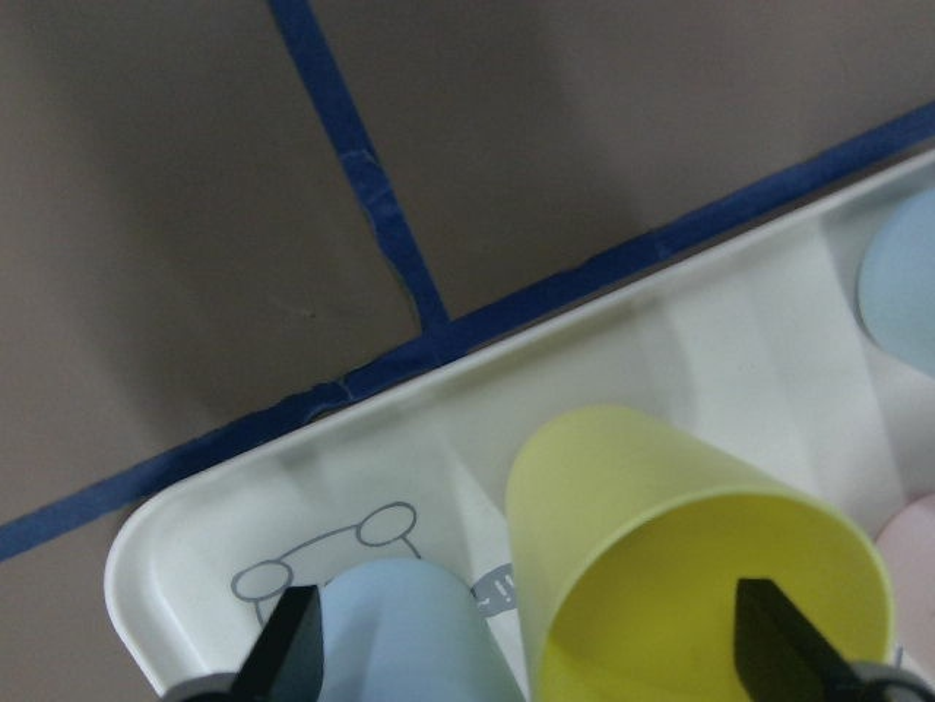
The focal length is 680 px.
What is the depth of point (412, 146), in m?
0.187
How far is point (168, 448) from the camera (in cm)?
19.6
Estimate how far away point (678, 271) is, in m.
0.196
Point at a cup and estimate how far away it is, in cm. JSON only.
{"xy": [637, 522], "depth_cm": 13.3}
